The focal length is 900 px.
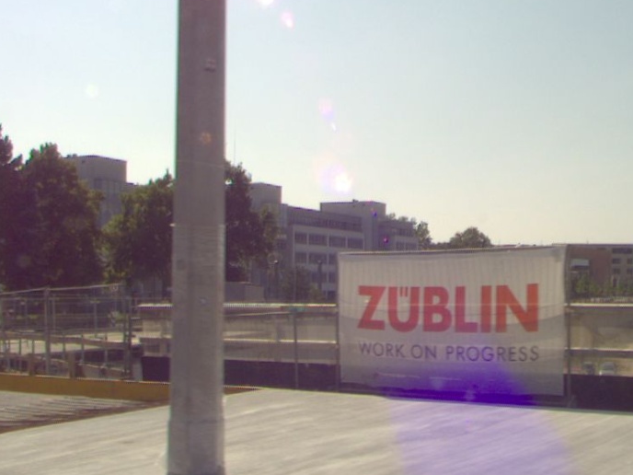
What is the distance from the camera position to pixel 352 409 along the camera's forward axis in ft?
33.1

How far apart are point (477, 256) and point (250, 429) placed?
3793mm

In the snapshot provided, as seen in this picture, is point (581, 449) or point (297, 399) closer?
point (581, 449)

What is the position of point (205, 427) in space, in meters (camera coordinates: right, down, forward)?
(-0.77, 1.30, 6.48)

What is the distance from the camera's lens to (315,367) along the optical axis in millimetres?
12746

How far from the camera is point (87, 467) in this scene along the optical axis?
739 cm

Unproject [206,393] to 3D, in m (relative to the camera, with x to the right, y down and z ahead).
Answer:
(-0.77, 1.07, 6.47)

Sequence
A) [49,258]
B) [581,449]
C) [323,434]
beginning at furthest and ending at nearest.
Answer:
[49,258] → [323,434] → [581,449]

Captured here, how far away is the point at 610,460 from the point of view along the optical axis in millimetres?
6876

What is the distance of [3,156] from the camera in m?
69.4

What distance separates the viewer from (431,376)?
37.8 feet

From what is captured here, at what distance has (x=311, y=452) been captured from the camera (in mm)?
7584

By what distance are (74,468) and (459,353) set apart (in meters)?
5.38

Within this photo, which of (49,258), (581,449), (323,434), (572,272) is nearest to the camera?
(581,449)

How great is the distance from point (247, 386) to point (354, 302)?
6.48ft

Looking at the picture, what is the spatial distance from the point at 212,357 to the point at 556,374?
5346 mm

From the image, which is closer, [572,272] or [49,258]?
[572,272]

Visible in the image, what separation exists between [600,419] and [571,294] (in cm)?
196

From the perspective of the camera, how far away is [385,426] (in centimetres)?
888

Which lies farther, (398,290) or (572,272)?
(398,290)

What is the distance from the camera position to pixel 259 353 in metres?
13.4

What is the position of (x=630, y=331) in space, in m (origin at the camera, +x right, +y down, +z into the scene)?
(3.59, 1.03, 9.95)

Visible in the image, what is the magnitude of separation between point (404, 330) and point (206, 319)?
5.46 meters
